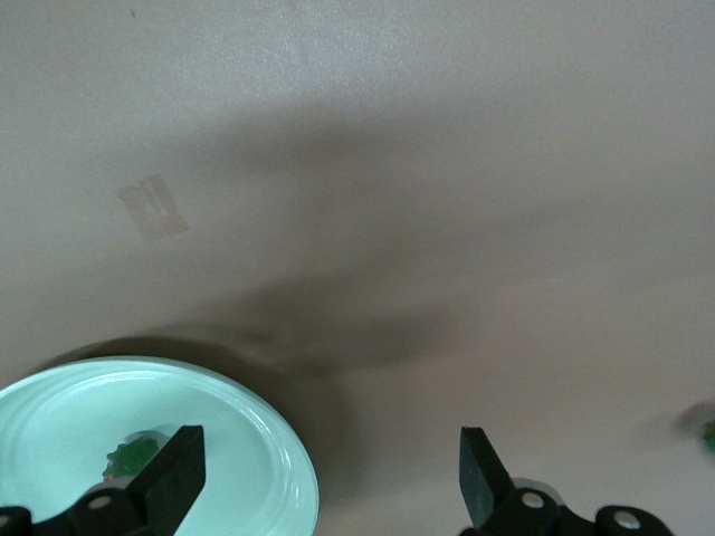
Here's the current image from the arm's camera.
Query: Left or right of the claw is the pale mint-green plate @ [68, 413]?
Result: left
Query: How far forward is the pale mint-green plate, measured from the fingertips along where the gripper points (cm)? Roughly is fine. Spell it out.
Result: seven centimetres
